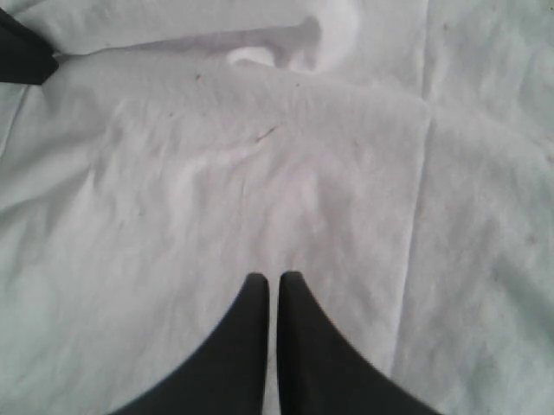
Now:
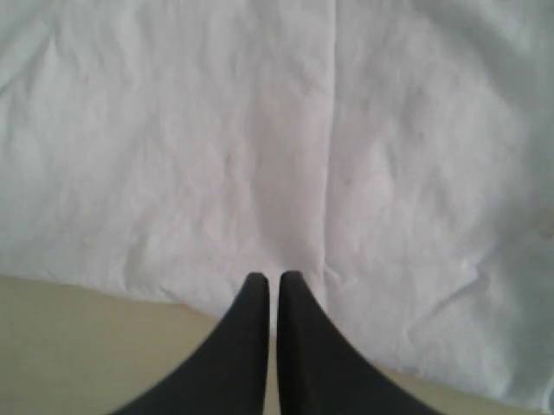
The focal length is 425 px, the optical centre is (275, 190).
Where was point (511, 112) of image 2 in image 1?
out of view
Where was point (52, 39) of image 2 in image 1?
[91, 174]
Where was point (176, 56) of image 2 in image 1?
[226, 232]
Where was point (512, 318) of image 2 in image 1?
out of view
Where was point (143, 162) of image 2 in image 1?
[168, 335]
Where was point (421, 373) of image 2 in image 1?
out of view
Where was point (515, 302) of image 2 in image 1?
out of view
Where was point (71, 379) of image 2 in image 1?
out of view
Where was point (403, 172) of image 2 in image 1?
out of view
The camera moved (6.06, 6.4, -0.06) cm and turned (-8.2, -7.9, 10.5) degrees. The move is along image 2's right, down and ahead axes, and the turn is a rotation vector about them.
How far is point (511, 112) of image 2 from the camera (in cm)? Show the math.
In image 1: out of view, so can't triangulate
Depth by eye ≈ 16.7 cm
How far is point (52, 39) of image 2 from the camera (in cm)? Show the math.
In image 1: (91, 174)
Lens distortion: small
Corrected for the turn = (91, 174) rotated by (8.2, 7.9, -10.5) degrees = (150, 142)
Disparity in y = 142 − 39 = 103 px
Pixels from centre = 142 − 190 = -48 px
Depth = (focal length × move down − pixels from centre × move ahead) / disparity = (425 × 6.4 − (-48) × (-0.06)) / 103 = (2720 − 2.88) / 103 = 2717.12 / 103 = 26.4 cm
